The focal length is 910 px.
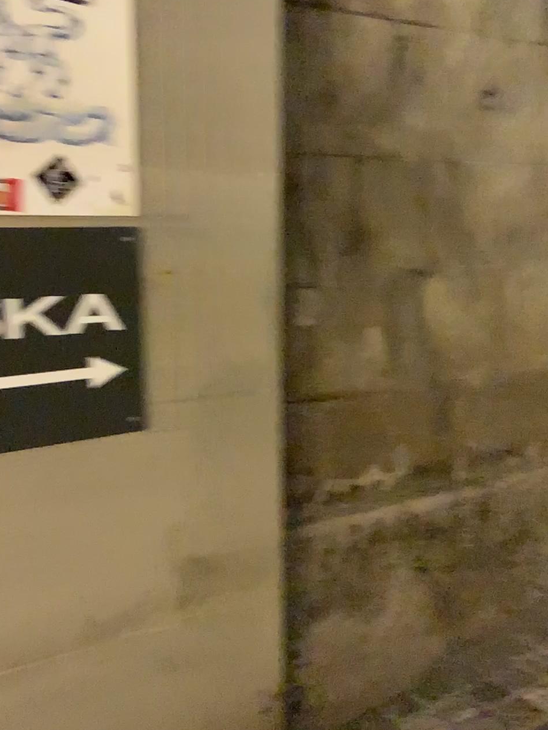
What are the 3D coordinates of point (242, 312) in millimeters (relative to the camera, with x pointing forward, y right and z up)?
(1941, -67, 112)

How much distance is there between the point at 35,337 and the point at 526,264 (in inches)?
59.4

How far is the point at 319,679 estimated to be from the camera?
7.57ft

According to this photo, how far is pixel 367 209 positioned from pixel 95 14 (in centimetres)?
85

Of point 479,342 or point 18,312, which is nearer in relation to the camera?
point 18,312

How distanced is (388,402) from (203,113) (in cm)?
91

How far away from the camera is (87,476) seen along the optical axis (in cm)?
175

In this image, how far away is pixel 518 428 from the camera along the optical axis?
265 cm

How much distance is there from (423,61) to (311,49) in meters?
0.35

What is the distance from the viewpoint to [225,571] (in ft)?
6.54

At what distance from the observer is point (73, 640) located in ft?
5.86

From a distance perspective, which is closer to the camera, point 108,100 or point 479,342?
point 108,100

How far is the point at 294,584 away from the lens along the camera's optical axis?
2221 mm

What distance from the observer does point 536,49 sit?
8.19 ft

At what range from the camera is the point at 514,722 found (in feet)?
7.44

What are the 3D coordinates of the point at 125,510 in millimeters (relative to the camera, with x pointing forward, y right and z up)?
(1816, -293, -287)

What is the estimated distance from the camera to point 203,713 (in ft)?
6.57

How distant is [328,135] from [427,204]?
36 cm

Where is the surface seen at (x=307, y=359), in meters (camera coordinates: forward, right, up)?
(2.17, 0.08, 0.01)

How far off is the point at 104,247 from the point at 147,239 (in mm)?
93
